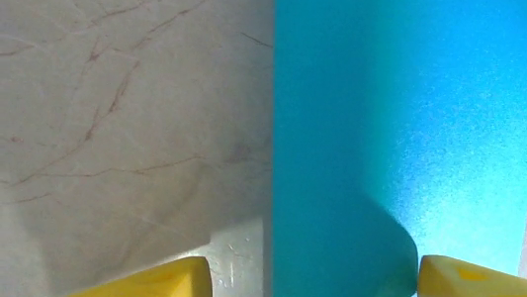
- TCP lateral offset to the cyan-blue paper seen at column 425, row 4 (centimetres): 2.9 right
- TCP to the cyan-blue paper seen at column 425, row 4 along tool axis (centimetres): 3.5
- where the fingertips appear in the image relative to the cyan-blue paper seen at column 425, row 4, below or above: below
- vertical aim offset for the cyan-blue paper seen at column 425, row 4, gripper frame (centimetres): 5.8 up
